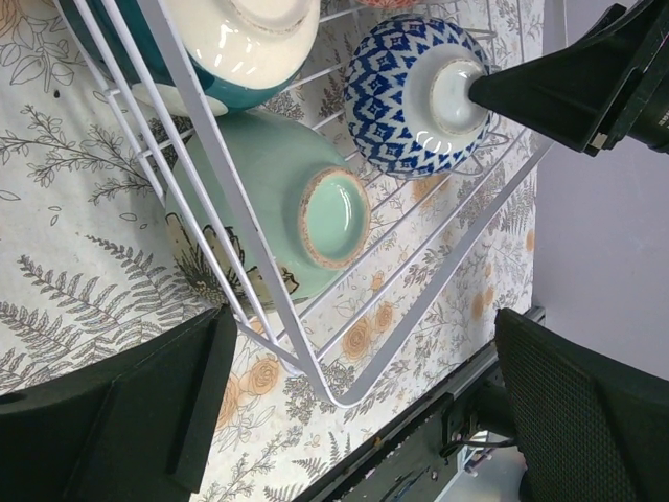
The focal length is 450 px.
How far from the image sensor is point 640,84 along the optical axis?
0.821 ft

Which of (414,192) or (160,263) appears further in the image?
(414,192)

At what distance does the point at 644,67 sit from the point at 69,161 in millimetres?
303

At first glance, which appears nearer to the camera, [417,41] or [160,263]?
[160,263]

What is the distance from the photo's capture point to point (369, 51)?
0.967 feet

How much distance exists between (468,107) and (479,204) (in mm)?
298

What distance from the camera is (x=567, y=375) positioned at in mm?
90

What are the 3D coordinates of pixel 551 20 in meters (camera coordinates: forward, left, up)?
(0.707, -0.354, 0.377)

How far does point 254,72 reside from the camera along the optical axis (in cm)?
19.7

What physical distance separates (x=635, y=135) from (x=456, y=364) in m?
0.359

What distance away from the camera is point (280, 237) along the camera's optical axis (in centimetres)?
21.7

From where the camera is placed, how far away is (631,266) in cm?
72.6

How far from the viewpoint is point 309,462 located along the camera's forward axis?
369mm

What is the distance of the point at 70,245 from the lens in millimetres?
223

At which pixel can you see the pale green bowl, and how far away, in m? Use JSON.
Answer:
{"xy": [278, 199], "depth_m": 0.215}

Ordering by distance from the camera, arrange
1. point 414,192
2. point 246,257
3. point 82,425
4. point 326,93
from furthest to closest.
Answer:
point 414,192
point 326,93
point 246,257
point 82,425

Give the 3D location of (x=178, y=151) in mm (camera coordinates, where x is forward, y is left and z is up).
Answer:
(176, 59, 38)

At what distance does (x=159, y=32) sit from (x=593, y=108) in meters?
0.243
